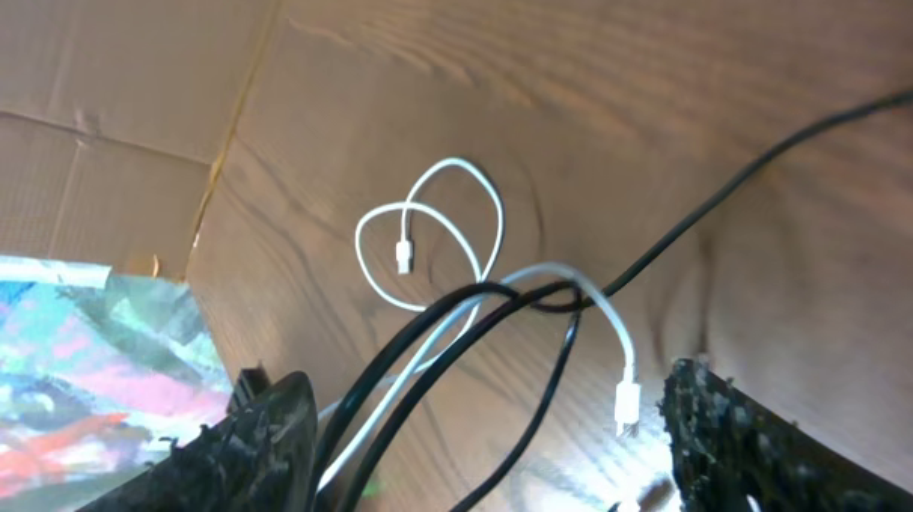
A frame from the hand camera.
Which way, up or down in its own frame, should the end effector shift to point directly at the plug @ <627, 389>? Down.
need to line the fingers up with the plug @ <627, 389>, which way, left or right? Right.
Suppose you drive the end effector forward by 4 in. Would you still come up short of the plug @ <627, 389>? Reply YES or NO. YES.
